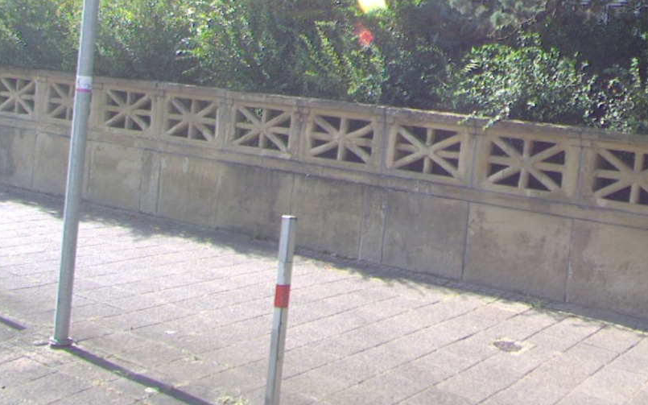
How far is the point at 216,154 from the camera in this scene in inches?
326

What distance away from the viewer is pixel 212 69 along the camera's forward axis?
905cm

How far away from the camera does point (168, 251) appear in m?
7.27

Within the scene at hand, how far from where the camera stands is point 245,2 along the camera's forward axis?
8.46 m

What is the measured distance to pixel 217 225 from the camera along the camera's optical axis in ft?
27.2

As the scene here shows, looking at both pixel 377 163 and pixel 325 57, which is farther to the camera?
pixel 325 57

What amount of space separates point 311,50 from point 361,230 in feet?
6.42

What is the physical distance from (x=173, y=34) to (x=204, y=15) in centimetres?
49

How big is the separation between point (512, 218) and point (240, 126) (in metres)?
3.05

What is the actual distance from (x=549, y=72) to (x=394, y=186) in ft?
5.99

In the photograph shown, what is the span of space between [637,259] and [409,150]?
222 cm

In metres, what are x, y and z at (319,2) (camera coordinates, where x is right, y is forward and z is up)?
(-0.03, 9.26, 2.24)

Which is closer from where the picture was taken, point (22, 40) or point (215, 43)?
point (215, 43)

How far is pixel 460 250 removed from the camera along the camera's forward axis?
672cm

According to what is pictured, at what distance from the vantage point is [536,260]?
635 cm

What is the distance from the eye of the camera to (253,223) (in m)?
8.00

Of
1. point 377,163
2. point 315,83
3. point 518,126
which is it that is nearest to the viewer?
point 518,126

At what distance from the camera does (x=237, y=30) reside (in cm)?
873

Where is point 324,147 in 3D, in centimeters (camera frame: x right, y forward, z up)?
(2, 817, 54)

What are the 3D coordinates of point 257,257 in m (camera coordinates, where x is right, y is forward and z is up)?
(-0.57, 7.31, -0.46)

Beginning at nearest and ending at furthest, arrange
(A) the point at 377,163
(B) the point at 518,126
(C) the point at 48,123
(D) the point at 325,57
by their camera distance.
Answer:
1. (B) the point at 518,126
2. (A) the point at 377,163
3. (D) the point at 325,57
4. (C) the point at 48,123

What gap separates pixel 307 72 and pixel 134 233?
222 centimetres

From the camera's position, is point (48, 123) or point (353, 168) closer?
point (353, 168)
